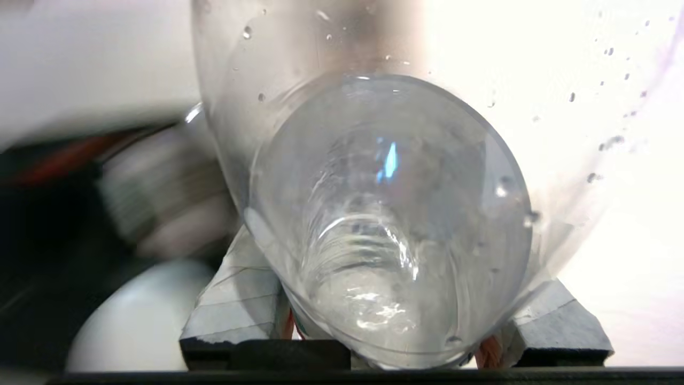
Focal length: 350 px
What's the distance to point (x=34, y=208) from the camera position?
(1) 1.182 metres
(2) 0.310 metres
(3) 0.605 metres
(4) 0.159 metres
(2) 0.310 metres

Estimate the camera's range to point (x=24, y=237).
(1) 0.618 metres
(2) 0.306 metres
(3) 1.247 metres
(2) 0.306 metres

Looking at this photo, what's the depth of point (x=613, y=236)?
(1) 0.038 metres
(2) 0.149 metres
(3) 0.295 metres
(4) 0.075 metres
(3) 0.295 metres

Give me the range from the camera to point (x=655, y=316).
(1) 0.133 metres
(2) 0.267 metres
(2) 0.267 metres

